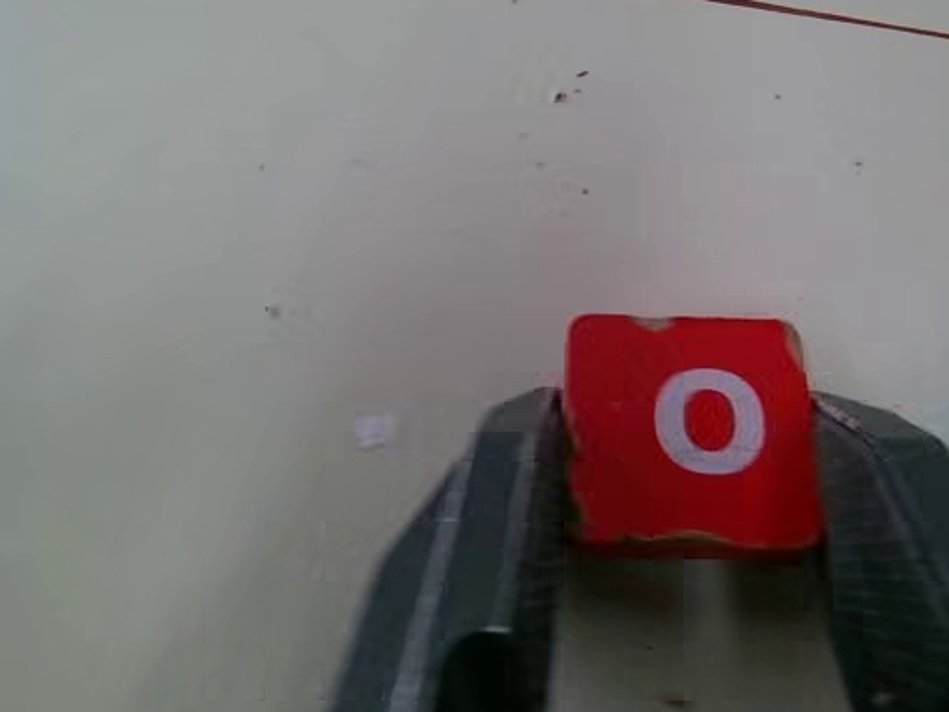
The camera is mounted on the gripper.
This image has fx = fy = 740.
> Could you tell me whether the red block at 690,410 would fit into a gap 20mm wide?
no
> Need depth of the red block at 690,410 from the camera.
97mm, roughly.
